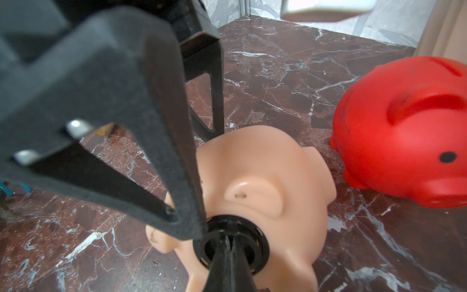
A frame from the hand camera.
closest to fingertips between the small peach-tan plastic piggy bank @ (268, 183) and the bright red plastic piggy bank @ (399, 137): The small peach-tan plastic piggy bank
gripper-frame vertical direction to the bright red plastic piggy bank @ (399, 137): Up
